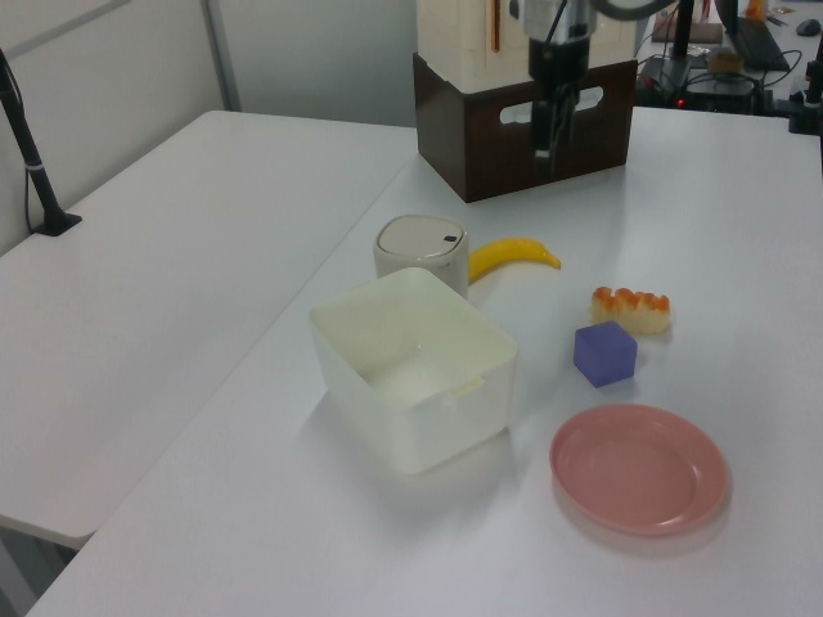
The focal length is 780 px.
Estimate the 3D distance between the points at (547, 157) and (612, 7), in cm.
23.9
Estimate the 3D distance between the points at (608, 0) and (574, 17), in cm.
11.2
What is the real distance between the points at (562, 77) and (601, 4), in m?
0.15
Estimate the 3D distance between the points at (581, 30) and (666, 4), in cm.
13.0
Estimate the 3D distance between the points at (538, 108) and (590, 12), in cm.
12.4
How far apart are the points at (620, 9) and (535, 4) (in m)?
0.14
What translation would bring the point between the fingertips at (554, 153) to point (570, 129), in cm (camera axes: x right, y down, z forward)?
2.4, -3.7, 1.6
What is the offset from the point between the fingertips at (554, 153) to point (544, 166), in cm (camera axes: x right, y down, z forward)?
-2.2, 2.6, -4.5
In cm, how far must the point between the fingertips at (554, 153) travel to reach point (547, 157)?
6.2
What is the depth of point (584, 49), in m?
0.95
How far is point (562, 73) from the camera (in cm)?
96.2
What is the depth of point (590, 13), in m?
0.92
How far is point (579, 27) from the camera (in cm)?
92.1
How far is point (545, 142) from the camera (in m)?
0.99
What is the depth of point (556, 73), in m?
0.96
